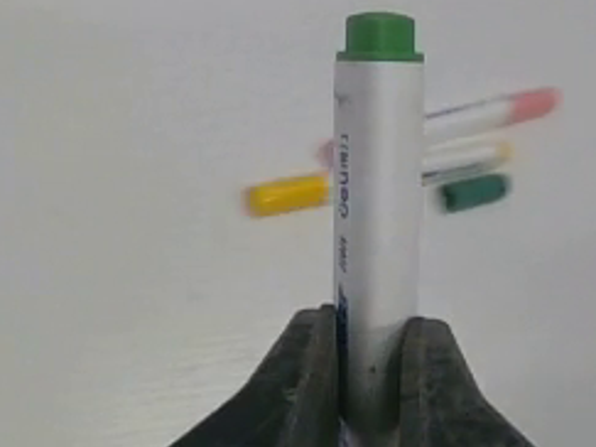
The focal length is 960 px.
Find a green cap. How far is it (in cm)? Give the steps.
Pixel: (378, 35)
Edges: (347, 36), (416, 38)
Size in pixels = √((416 − 347)² + (38 − 36)²) = 69 px
Real size ≈ 1.0 cm
Depth = focal length × real size ÷ size in pixels = 960 × 1.0 ÷ 69 = 13.9 cm
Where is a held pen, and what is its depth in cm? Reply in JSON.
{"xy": [376, 244], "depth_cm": 13.3}
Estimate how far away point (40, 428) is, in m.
0.304
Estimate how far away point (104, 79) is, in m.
0.341
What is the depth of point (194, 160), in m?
0.348
